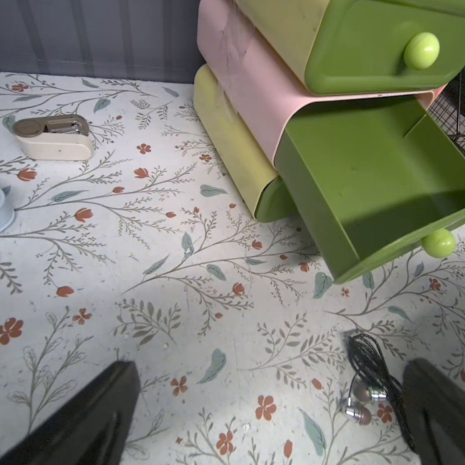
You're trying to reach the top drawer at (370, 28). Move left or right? I'd say right.
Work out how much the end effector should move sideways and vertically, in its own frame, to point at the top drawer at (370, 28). It's 2.7in to the right and 4.2in up.
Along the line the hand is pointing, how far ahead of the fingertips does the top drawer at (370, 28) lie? I'd say 6.2in.
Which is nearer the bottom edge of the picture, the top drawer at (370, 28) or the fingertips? The fingertips are nearer the bottom of the picture than the top drawer at (370, 28).
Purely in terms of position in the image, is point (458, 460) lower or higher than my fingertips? In the image, point (458, 460) appears lower than the fingertips.
